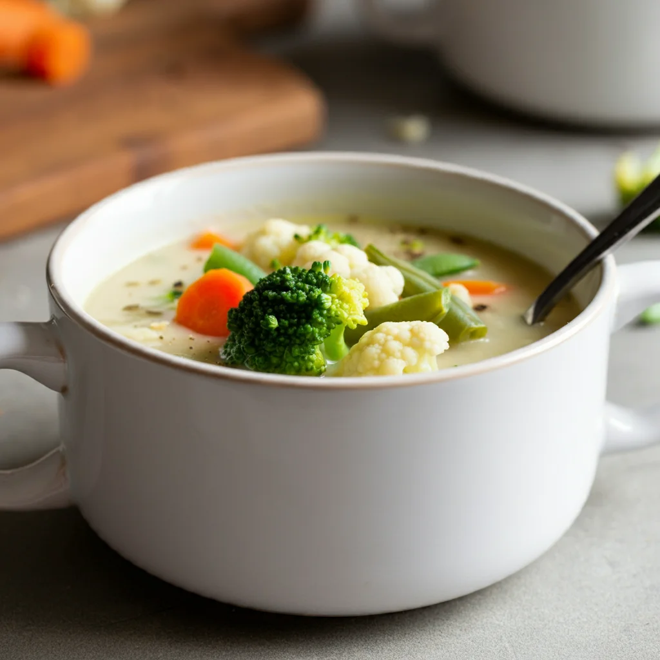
Q: Roughly how long would you say the cauliflower floret located at (395, 350) is in cm?
A: 2.5
Q: Tell me if the broccoli floret located at (294, 321) is wider than 1.4 centimetres. (Y/N)
A: Y
Q: I'd like the distance from the camera to the cauliflower floret located at (395, 350). In cm, please.
A: 33.3
Q: Quick check: width of the green bean located at (427, 283) in cm?
A: 0.8
